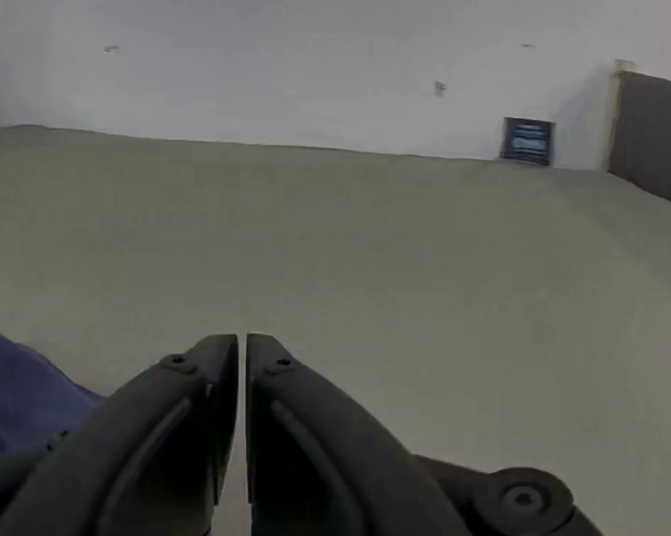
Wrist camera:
Estimate depth: the point at (281, 205). -> I'd estimate 697mm.
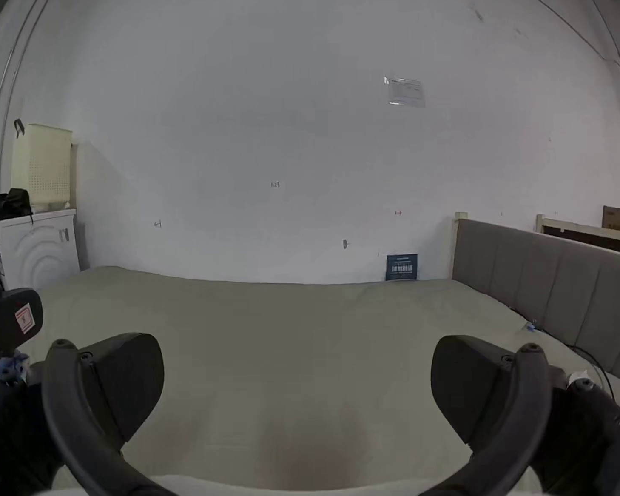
Estimate depth: the point at (251, 157). -> I'd estimate 1059mm.
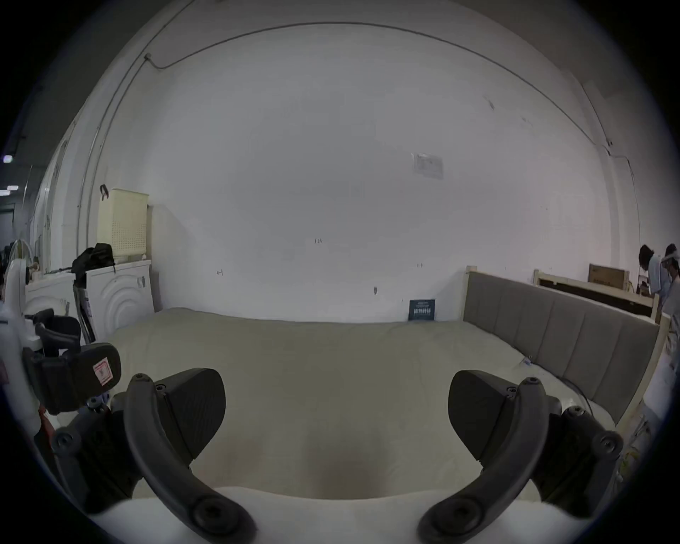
Estimate depth: the point at (203, 173). -> I'd estimate 1052mm.
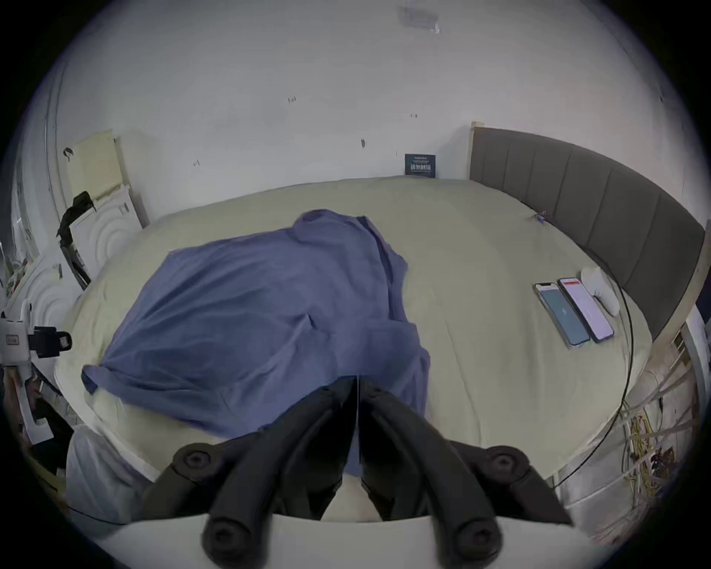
Estimate depth: the point at (504, 153). -> I'd estimate 615mm.
